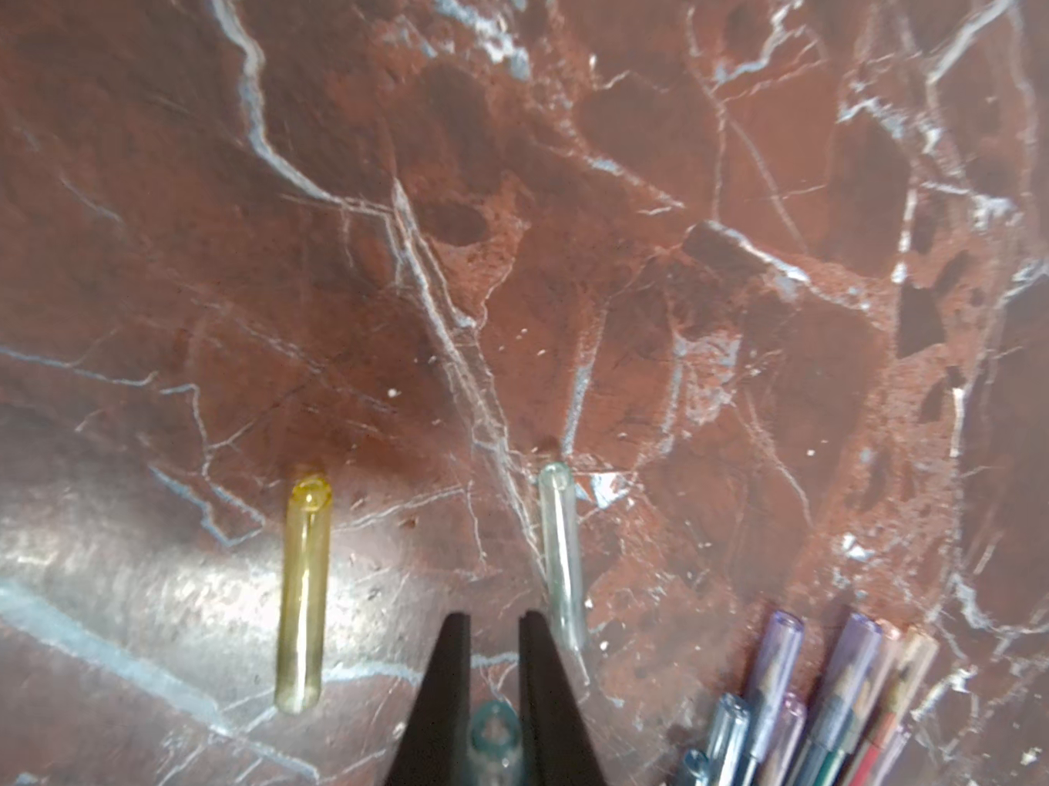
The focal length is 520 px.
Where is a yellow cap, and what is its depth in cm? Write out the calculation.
Position in the image: (305, 589)
Edge pixels: (296, 713), (310, 473)
Size in pixels = √((310 − 296)² + (713 − 473)²) = 240 px
True size ≈ 5.6 cm
Depth = focal length × true size / size in pixels = 520 × 5.6 / 240 = 12.1 cm
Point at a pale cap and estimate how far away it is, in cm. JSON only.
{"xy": [561, 559], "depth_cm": 13.4}
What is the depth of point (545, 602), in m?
0.142
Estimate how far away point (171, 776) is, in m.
0.114
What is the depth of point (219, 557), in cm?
10.9
